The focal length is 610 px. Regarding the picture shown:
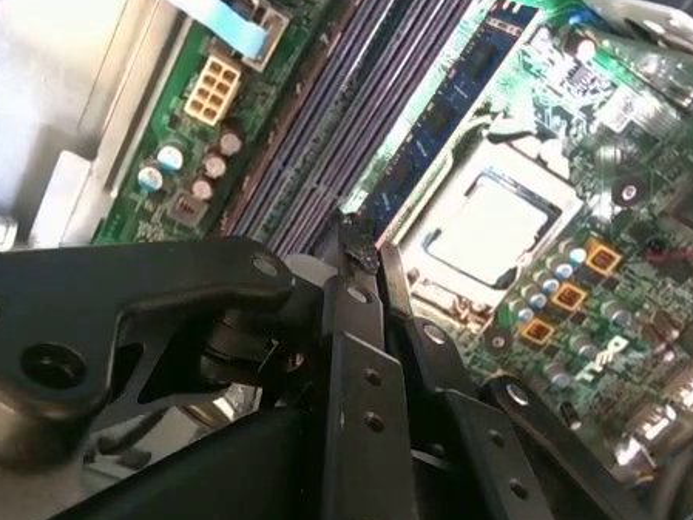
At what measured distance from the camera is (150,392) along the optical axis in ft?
0.322

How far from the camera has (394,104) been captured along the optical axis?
7.68 inches

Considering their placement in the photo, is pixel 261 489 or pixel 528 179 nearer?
pixel 261 489

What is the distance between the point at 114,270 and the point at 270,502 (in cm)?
4.1

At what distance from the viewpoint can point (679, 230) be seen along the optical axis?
231 mm

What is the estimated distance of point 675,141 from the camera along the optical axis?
0.701ft

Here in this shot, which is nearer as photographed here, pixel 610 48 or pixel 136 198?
pixel 610 48

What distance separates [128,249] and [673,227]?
8.15 inches

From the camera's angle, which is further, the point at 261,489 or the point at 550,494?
the point at 550,494

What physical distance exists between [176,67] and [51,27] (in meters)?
0.045

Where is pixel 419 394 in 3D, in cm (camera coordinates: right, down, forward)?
(1.3, 2.4, 10.6)

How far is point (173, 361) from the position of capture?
10.3 centimetres

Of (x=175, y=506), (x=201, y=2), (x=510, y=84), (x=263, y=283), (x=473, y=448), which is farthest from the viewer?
(x=510, y=84)

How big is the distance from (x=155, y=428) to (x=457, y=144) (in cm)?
17.9

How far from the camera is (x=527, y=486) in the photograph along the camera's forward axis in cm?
8.3

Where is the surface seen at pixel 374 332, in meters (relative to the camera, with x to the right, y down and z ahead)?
(0.005, 0.013, 0.112)

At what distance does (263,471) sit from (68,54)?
176 mm

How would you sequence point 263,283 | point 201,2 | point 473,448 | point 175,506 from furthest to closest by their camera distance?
point 201,2 → point 263,283 → point 473,448 → point 175,506

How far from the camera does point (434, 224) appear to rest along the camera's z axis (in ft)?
0.713

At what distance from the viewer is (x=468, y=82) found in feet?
0.648

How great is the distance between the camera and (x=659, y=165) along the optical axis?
0.714ft

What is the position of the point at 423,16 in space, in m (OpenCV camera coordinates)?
(0.023, -0.071, 0.182)

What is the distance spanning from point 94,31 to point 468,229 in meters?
0.140
